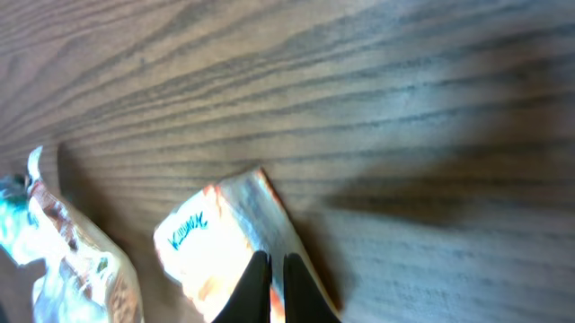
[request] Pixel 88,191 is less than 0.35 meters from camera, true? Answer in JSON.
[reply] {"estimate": true}
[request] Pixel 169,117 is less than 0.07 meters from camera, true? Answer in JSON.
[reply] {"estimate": false}
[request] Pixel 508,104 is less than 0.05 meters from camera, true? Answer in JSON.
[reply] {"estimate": false}
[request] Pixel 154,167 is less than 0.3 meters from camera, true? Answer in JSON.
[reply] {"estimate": true}
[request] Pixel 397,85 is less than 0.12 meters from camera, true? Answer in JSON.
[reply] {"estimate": true}
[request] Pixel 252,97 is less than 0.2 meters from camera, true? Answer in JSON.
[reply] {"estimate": true}
